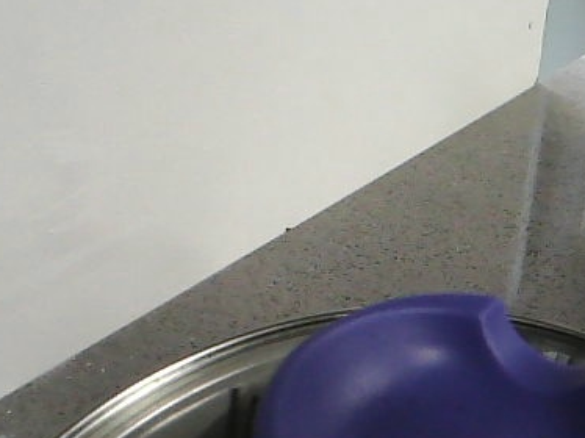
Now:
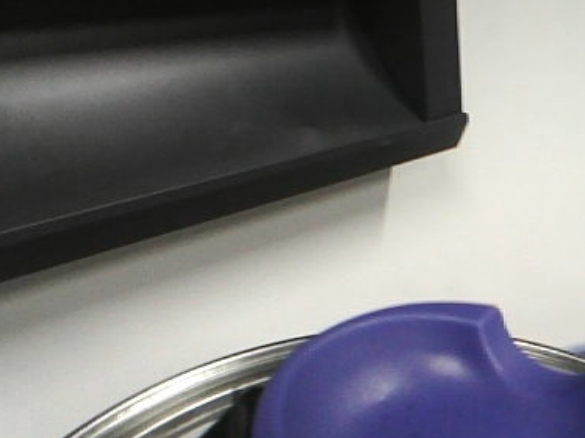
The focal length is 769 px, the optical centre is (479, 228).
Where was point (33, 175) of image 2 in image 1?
out of view
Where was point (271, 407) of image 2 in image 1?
on the gripper
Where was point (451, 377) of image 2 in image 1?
moved
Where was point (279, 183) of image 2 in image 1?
out of view
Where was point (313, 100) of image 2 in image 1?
out of view
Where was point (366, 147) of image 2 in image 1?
out of view
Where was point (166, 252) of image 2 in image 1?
out of view
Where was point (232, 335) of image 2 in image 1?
out of view
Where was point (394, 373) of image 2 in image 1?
moved
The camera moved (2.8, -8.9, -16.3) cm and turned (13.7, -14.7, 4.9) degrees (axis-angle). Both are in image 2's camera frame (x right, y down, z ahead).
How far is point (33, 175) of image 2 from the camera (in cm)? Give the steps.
Same point in image 1: out of view, so can't triangulate
Depth by eye ≈ 33.2 cm
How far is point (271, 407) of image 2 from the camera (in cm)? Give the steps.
Same point in image 1: it moves with the camera, so can't triangulate
Depth by eye ≈ 10.1 cm
